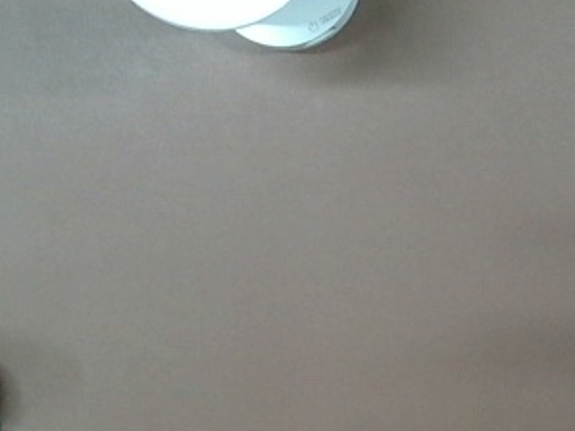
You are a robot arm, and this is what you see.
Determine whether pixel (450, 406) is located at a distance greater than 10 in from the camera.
Yep
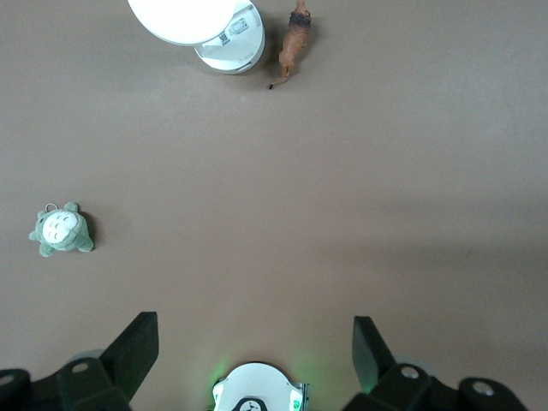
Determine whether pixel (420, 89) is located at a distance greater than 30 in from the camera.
Nope
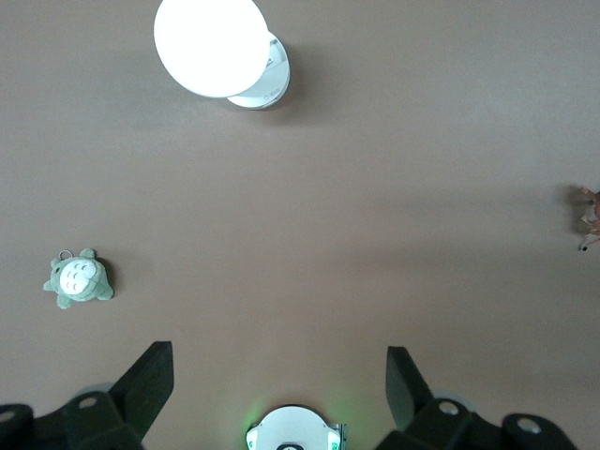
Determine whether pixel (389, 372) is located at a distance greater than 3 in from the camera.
Yep
